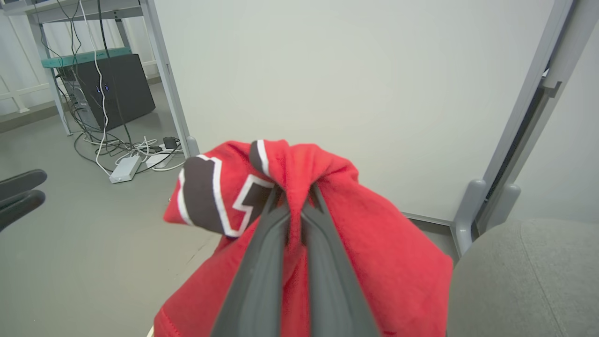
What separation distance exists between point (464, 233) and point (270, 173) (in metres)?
0.780

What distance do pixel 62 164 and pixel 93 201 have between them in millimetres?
565

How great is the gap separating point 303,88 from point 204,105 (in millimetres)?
365

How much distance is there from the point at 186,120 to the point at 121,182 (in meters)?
0.520

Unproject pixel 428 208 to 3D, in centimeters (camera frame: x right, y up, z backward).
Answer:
(40.1, -12.8, -68.8)

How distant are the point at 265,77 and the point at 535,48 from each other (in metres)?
0.611

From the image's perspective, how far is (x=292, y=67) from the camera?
1.999 feet

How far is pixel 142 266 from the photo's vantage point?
672mm

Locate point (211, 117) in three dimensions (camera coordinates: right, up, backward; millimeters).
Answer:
(-300, 171, -795)

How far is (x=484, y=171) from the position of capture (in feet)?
1.895

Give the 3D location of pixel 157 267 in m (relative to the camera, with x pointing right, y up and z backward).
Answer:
(-0.416, -0.300, -0.669)

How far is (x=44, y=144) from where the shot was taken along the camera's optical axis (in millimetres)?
1456

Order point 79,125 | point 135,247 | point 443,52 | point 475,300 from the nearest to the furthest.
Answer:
point 475,300
point 443,52
point 135,247
point 79,125

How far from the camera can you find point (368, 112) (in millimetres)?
602

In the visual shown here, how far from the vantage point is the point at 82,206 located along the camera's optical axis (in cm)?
91.6

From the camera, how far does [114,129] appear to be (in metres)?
1.576

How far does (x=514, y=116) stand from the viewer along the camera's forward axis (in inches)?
19.41

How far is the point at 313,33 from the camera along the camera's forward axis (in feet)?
1.809

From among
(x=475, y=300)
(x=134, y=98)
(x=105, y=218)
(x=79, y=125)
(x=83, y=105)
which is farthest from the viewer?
(x=134, y=98)

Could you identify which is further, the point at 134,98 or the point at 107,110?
the point at 134,98

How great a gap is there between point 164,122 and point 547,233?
1.939m

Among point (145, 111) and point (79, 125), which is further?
point (145, 111)
